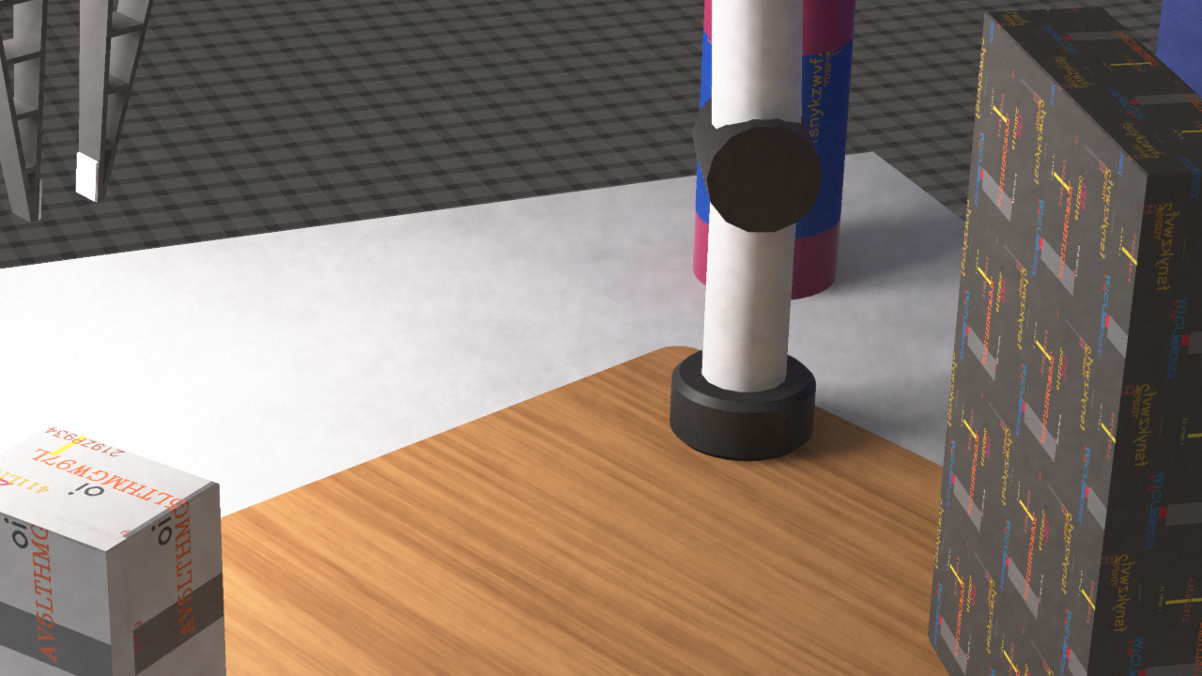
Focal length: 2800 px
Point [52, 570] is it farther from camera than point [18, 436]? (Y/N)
N

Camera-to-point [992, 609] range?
4.0 feet

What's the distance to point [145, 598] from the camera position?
3.6 feet

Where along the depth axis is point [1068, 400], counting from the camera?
3.7 feet

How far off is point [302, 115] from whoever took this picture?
13.5 feet

